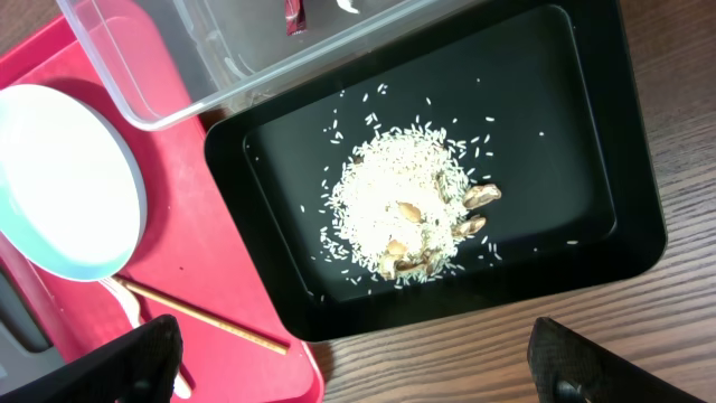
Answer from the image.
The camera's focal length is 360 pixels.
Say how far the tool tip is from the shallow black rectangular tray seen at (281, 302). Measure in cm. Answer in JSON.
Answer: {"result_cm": 21.4}
